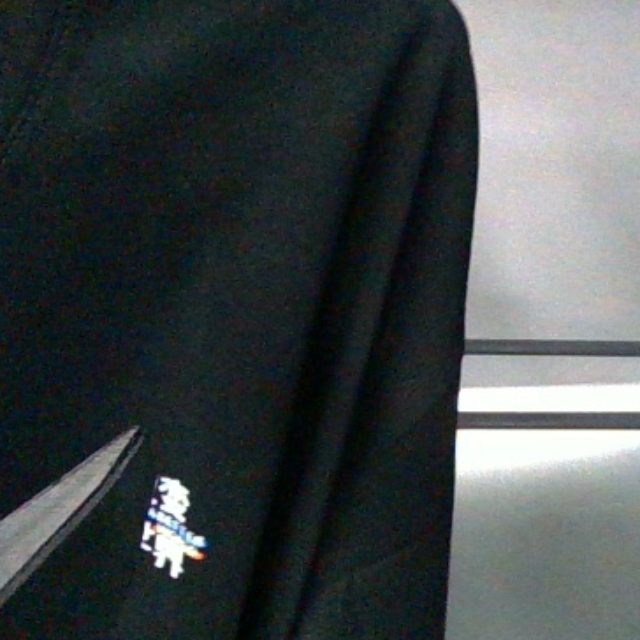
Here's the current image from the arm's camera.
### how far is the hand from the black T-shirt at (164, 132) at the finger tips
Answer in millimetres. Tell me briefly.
137 millimeters.

